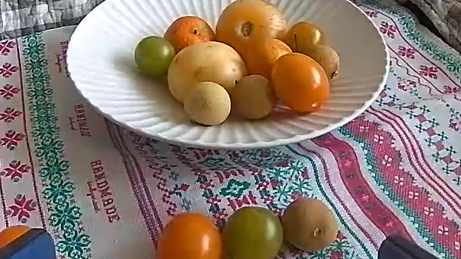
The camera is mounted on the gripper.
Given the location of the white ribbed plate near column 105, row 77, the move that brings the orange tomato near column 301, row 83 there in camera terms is 11.8 cm to the left, 0.7 cm up and 3.5 cm forward.
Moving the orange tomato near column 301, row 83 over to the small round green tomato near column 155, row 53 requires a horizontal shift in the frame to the left.
